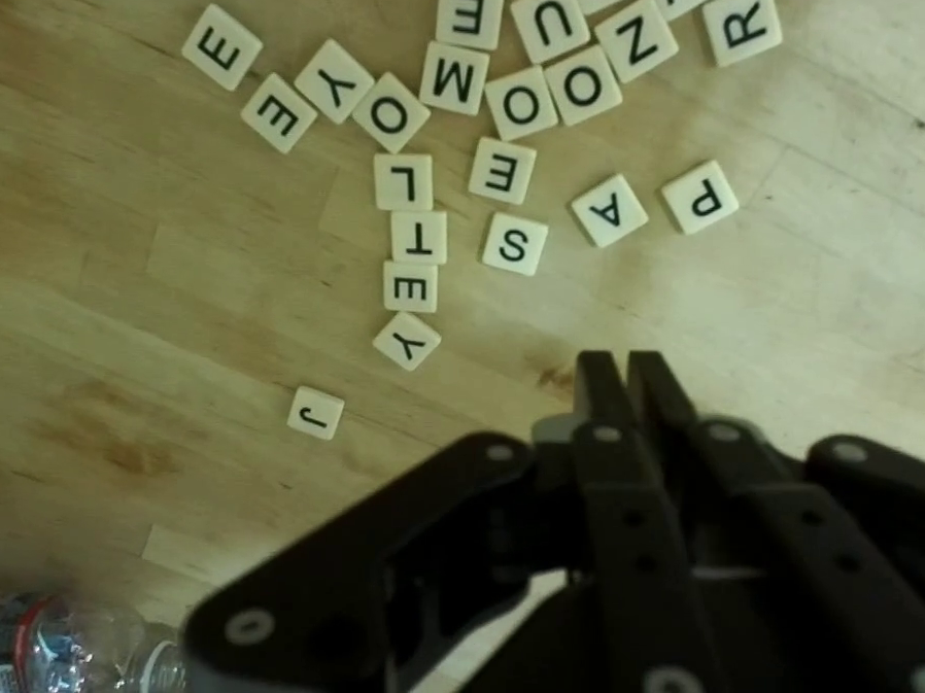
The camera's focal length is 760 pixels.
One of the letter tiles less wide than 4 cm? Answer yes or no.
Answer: yes
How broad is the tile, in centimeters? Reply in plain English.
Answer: I'd estimate 1.9 cm.
